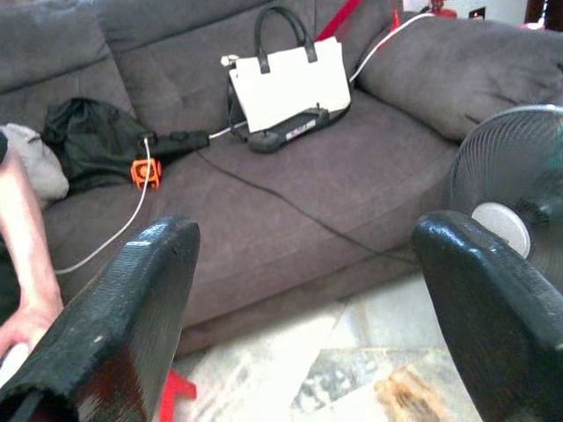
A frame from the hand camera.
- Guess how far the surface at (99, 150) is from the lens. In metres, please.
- 0.927 meters.
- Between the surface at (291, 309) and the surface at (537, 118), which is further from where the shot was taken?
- The surface at (291, 309).
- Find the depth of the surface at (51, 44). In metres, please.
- 0.944 meters.
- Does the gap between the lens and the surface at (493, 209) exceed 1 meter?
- Nope.
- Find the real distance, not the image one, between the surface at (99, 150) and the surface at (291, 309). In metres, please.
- 0.639 meters.
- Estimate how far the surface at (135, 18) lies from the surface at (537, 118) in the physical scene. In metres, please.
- 0.954 meters.
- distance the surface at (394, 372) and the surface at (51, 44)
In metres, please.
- 1.189 meters.
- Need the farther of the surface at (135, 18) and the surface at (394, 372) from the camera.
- The surface at (135, 18).
